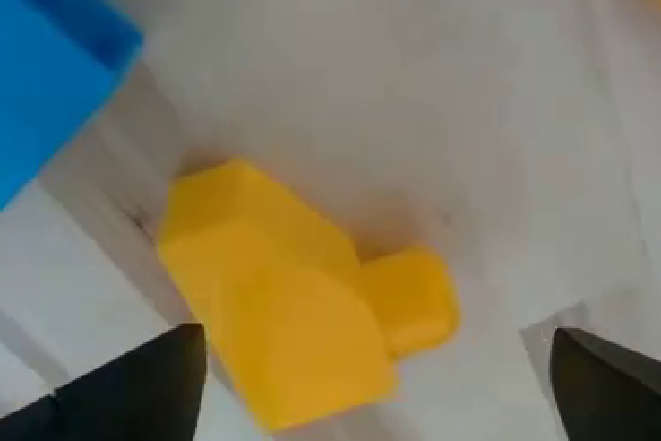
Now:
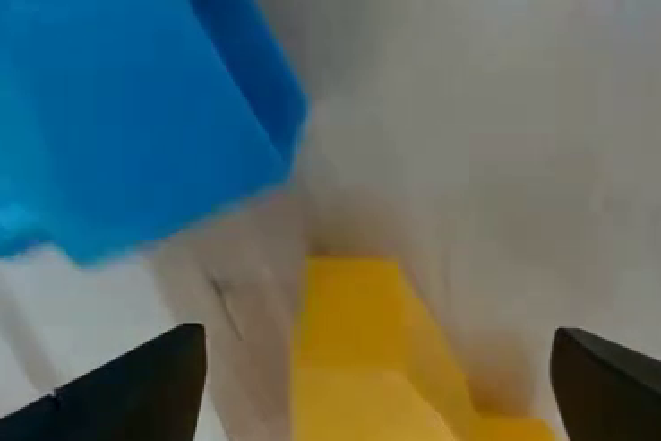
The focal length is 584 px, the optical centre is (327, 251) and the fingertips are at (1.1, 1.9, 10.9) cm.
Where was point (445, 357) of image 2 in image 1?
[324, 227]
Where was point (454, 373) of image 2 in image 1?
[337, 239]
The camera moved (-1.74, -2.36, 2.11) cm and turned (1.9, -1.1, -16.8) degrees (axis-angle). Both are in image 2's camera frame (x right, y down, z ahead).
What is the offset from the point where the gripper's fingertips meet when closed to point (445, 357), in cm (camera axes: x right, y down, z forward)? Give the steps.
In image 1: (324, 227)
Lens distortion: small
Corrected for the turn = (324, 227) rotated by (-1.9, 1.1, 16.8) degrees = (339, 248)
Shift in y = 248 - 357 = -109 px
Pixels from centre = 248 - 251 = -3 px
Depth = (focal length × move down - pixels from centre × move ahead) / shift = (584 × (-2.36) - (-3) × 2.11) / (-109) = (-1378.24 - (-6.33)) / (-109) = -1371.91 / (-109) = 12.6 cm
Right of the camera = (x - centre x) × depth / focal length = (445 - 327) × 12.6 / 584 = 2.5 cm
Down from the camera = (y - centre y) × depth / focal length = (357 - 251) × 12.6 / 584 = 2.3 cm
Offset = (right, down, depth) - fingertips = (2.5, 2.3, 12.6) - (1.1, 1.9, 10.9) = (1.4, 0.4, 1.7) cm
Between the fingers? maybe
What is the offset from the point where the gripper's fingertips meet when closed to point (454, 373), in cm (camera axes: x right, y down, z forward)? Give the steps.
In image 1: (337, 239)
Lens distortion: small
Corrected for the turn = (337, 239) rotated by (-1.9, 1.1, 16.8) degrees = (348, 263)
Shift in y = 263 - 373 = -110 px
Pixels from centre = 263 - 251 = 12 px
Depth = (focal length × move down - pixels from centre × move ahead) / shift = (584 × (-2.36) - 12 × 2.11) / (-110) = (-1378.24 - 25.32) / (-110) = -1403.56 / (-110) = 12.8 cm
Right of the camera = (x - centre x) × depth / focal length = (454 - 327) × 12.8 / 584 = 2.8 cm
Down from the camera = (y - centre y) × depth / focal length = (373 - 251) × 12.8 / 584 = 2.7 cm
Offset = (right, down, depth) - fingertips = (2.8, 2.7, 12.8) - (1.1, 1.9, 10.9) = (1.7, 0.8, 1.9) cm
Between the fingers? maybe
